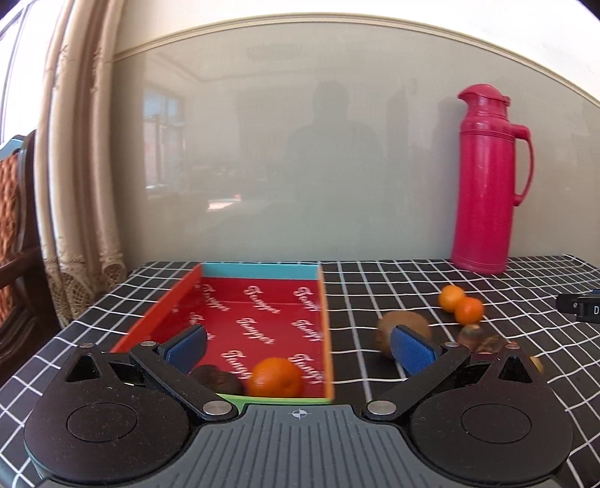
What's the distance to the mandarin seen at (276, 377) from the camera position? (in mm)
That's 191 mm.
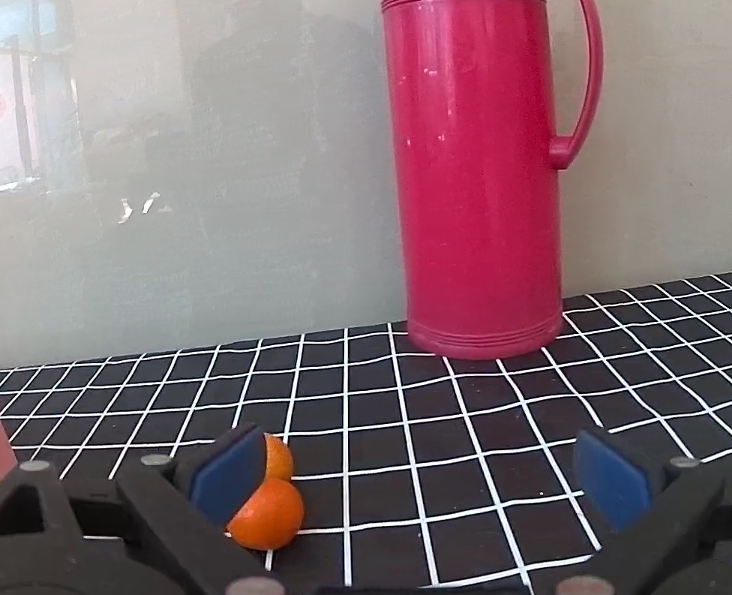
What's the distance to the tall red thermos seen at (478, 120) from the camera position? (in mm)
That's 367 mm.
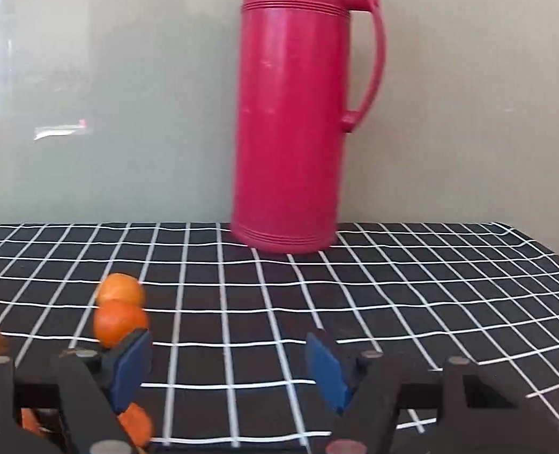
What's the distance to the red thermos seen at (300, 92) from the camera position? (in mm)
That's 398 mm.
